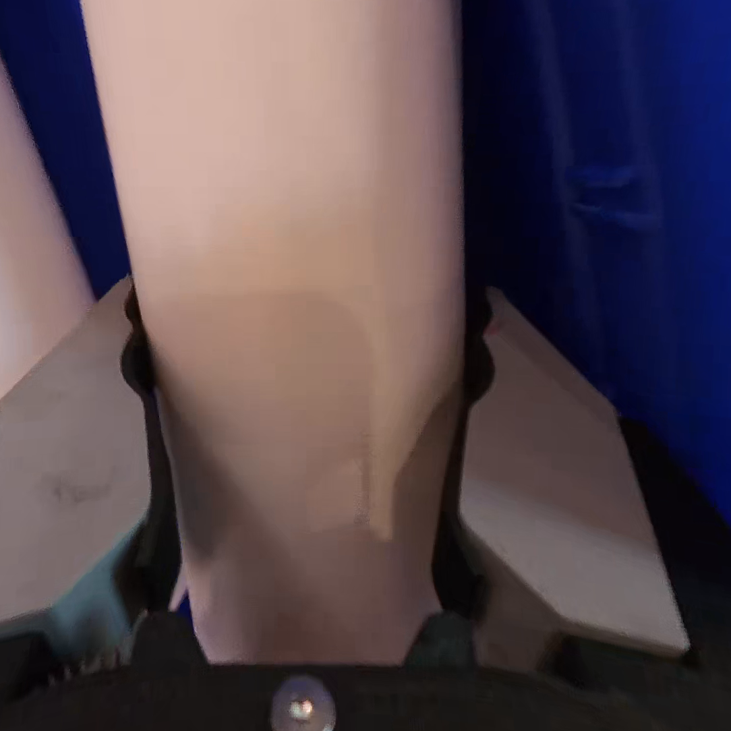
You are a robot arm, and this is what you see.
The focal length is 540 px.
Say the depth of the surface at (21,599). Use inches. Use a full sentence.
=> The camera is separated from the surface at (21,599) by 2.4 inches.
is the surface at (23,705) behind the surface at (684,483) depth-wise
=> Nope
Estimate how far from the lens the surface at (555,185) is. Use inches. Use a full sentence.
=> The surface at (555,185) has a depth from the camera of 3.9 inches.
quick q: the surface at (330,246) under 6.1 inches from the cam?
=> Yep
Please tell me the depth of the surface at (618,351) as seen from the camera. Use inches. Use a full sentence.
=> The surface at (618,351) is at a depth of 3.8 inches.
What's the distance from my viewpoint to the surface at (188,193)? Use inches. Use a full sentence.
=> The distance between the lens and the surface at (188,193) is 3.4 inches.
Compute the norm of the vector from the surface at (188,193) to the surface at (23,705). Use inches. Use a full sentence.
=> The real-world distance between the surface at (188,193) and the surface at (23,705) is approximately 2.7 inches.
